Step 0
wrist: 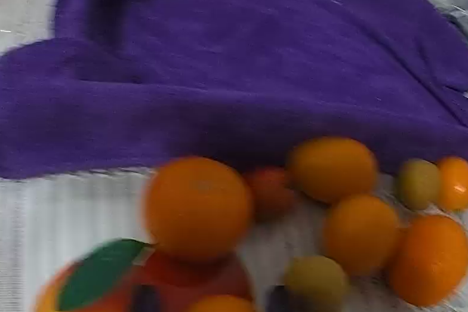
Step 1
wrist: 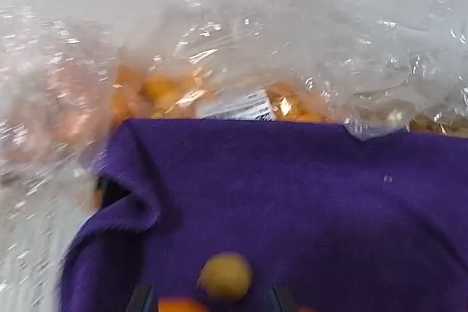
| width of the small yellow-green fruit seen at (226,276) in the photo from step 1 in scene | 0.03 m |
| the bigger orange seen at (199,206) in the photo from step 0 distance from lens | 0.12 m |
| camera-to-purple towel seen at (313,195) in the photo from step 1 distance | 0.25 m |
